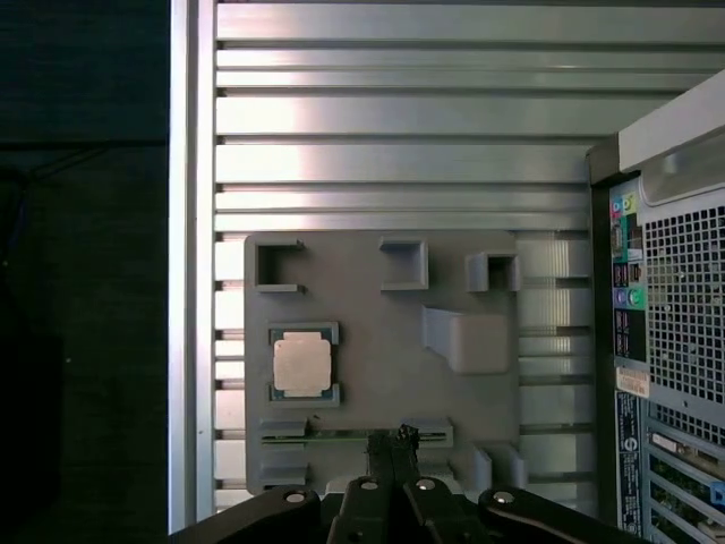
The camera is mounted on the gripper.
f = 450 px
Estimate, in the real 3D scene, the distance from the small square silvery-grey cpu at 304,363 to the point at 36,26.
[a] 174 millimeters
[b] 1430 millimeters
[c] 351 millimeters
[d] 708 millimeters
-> b
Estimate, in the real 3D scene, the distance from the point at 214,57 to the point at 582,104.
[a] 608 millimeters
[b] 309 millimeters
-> b
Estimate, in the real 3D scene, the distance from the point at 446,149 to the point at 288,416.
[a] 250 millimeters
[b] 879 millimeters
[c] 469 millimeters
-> a
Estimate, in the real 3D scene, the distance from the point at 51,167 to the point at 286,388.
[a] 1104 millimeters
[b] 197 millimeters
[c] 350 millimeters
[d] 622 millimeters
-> a
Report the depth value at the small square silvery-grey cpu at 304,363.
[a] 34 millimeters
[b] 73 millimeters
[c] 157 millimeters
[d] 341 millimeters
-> d
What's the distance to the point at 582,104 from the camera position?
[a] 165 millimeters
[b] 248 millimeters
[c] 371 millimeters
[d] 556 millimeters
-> c
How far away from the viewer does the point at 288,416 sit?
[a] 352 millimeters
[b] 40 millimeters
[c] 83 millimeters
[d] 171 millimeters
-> a
